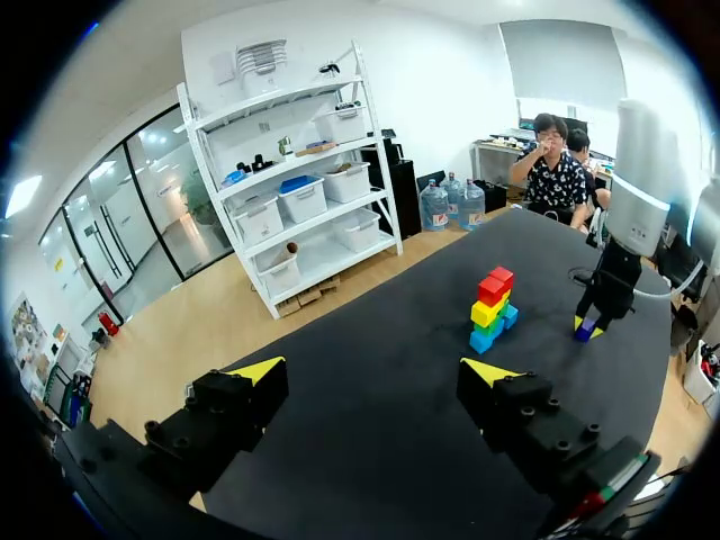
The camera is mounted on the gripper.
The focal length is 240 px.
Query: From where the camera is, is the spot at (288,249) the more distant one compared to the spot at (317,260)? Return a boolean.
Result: false
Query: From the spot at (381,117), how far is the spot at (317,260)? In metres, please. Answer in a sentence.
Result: The distance is about 1.37 metres.
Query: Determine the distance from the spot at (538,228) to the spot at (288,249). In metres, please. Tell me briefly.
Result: Around 1.35 metres, point to point.
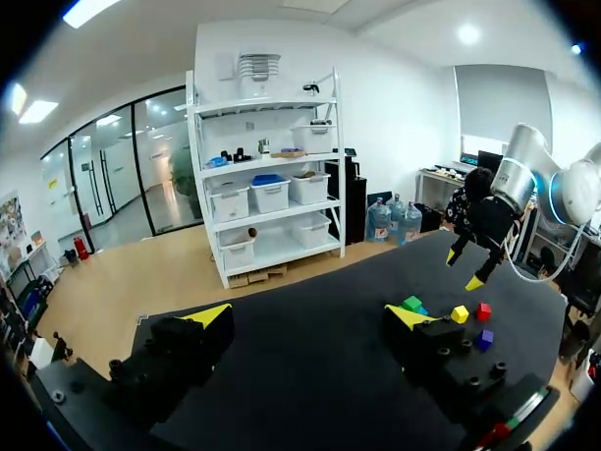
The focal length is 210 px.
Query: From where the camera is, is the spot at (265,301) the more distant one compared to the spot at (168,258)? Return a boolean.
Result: false
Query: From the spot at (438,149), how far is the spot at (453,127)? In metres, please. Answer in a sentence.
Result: The distance is about 0.57 metres.
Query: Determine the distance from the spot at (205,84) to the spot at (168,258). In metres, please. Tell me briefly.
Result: Around 1.89 metres, point to point.
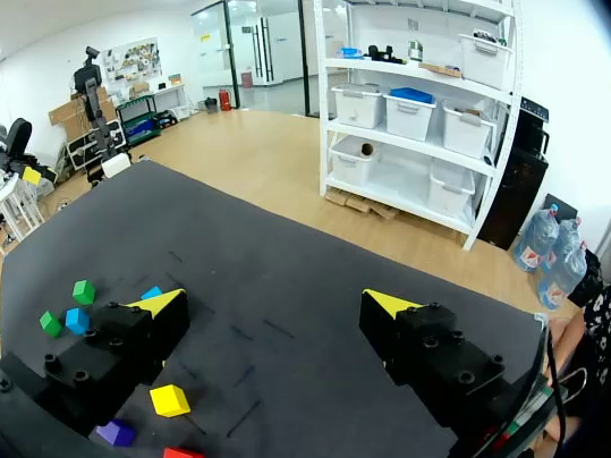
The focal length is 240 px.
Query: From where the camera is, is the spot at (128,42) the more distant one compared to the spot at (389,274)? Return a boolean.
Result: true
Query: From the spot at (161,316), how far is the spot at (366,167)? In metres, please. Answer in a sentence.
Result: The distance is about 1.49 metres.
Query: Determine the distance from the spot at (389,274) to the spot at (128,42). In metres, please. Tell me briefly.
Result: Around 4.32 metres, point to point.
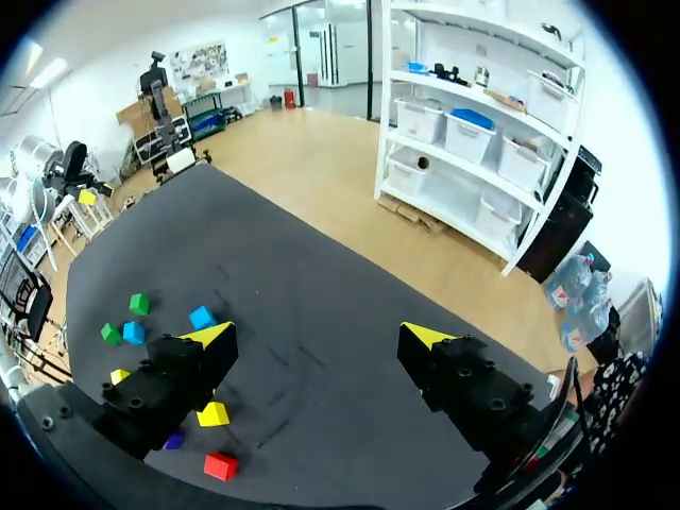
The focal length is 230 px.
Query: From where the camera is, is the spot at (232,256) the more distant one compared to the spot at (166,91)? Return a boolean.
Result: false
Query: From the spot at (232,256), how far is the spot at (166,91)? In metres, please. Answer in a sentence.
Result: The distance is about 3.11 metres.
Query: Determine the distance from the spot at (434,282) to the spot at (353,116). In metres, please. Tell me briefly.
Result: Around 2.96 metres, point to point.
